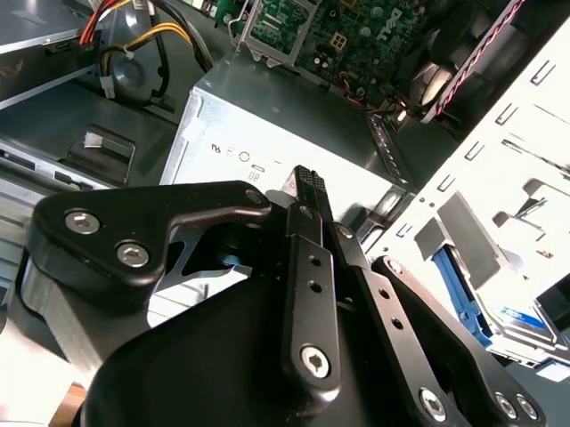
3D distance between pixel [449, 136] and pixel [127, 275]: 7.9in
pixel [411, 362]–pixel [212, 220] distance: 2.4in
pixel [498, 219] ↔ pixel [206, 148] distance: 13.8in
